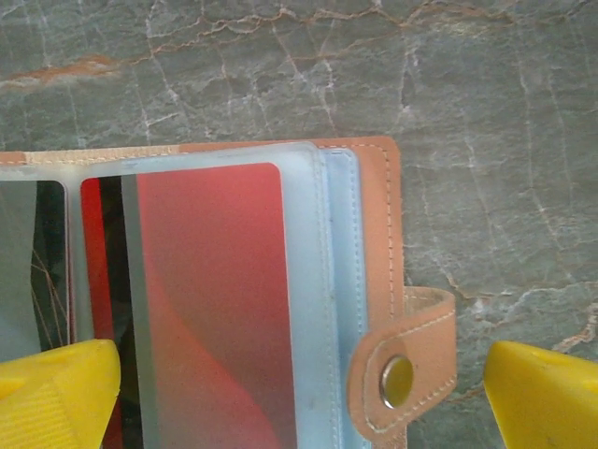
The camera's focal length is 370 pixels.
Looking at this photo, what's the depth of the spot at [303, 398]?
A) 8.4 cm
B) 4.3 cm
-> A
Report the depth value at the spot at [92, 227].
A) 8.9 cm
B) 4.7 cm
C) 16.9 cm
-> A
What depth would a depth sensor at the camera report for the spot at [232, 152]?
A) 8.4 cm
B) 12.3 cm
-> A
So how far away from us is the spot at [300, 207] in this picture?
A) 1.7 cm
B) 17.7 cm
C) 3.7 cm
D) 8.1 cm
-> D
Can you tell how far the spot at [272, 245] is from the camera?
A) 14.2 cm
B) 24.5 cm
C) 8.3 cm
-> C
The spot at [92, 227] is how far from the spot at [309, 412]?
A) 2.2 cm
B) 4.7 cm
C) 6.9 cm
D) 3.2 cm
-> C
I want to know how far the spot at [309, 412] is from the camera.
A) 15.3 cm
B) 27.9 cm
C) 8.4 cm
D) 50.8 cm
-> C
